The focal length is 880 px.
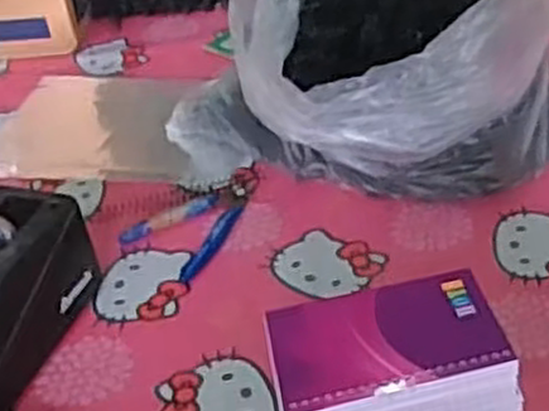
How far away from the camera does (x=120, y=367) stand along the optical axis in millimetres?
670

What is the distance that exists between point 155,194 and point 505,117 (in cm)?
32.8

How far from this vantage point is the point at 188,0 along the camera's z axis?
109.5 centimetres

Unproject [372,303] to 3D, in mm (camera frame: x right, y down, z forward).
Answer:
(60, 59, 531)

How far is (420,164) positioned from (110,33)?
499mm

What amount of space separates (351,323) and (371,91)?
0.765 ft

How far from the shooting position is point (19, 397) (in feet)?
2.144

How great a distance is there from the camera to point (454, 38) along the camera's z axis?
26.02 inches

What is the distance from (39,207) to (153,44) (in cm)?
41.9

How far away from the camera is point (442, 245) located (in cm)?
71.3

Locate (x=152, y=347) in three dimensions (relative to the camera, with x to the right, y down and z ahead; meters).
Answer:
(-0.090, 0.104, 0.680)

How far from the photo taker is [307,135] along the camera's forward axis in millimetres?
750

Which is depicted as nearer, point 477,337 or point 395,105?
point 477,337

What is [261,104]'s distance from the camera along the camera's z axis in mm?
771

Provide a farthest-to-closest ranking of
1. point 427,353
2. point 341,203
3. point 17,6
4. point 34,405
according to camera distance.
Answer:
point 17,6
point 341,203
point 34,405
point 427,353

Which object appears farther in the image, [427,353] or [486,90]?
[486,90]

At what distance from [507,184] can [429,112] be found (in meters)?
0.108

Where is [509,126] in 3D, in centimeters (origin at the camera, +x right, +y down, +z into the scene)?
(21.0, -7.0, 76.5)

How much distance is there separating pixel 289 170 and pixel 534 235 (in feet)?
0.743

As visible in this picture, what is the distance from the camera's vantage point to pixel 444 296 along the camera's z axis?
53.0cm

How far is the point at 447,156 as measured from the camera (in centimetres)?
74.6

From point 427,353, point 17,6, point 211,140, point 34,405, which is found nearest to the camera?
point 427,353

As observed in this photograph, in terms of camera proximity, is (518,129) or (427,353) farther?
(518,129)
